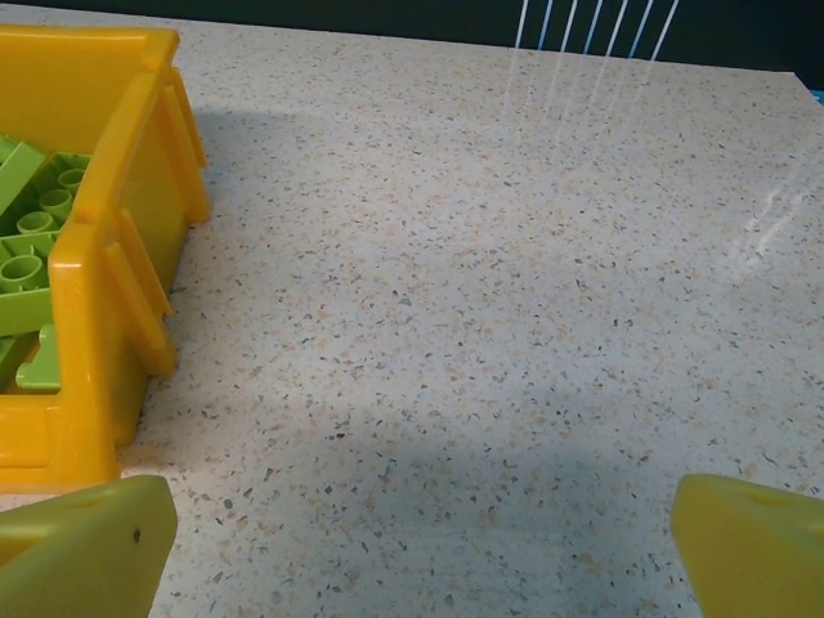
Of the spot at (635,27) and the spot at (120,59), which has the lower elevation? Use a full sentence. The one that's lower is the spot at (635,27).
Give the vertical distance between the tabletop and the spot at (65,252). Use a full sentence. The spot at (65,252) is 3 inches above the tabletop.
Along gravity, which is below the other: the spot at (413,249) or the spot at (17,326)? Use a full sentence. Of the spot at (413,249) and the spot at (17,326), the spot at (413,249) is lower.
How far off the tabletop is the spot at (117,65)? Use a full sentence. The spot at (117,65) is 3 inches above the tabletop.
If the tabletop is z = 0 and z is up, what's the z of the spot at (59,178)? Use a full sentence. Relative to the tabletop, the height of the spot at (59,178) is 1 inch.
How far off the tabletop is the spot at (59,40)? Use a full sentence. Relative to the tabletop, the height of the spot at (59,40) is 3 inches.
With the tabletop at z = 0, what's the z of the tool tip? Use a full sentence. The tool tip's height over the tabletop is 3 inches.
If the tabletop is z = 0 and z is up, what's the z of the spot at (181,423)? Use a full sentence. Measured up from the tabletop, the spot at (181,423) is at 0 inches.
